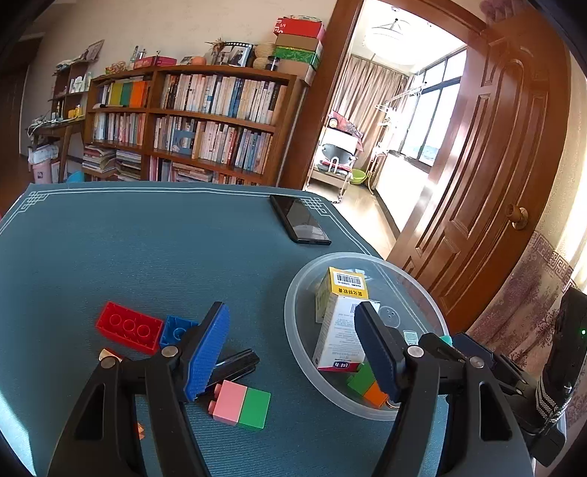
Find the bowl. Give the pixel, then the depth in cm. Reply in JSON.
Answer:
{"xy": [294, 333], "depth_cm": 19.3}

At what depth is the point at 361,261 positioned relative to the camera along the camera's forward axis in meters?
0.31

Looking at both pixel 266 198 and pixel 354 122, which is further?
pixel 354 122

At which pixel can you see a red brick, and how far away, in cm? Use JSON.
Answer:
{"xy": [128, 329], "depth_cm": 15.1}

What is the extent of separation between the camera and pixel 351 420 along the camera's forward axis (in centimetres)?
16.0

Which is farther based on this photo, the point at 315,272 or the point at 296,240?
the point at 296,240

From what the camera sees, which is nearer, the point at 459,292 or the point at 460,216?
the point at 459,292

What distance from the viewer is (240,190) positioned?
1.584ft

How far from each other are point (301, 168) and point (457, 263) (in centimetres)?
90.3

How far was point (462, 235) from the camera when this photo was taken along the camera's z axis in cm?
73.7

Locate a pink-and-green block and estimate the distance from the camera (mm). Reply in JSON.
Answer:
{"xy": [240, 404], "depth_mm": 130}

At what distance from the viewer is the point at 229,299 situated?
9.52 inches

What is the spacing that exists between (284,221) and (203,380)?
0.35 meters

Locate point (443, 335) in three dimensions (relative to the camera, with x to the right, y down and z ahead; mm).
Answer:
(199, 126, 235)

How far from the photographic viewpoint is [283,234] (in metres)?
0.39

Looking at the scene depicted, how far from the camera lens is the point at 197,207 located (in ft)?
1.24

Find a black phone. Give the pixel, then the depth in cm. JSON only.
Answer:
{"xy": [300, 225], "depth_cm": 41.2}

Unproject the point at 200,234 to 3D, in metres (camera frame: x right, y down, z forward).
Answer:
(-0.138, -0.007, 0.321)

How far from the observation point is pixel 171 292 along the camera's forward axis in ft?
0.73

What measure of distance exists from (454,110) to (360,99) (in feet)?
11.84

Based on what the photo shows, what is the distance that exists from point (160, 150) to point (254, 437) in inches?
54.55

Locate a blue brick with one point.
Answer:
[177,331]
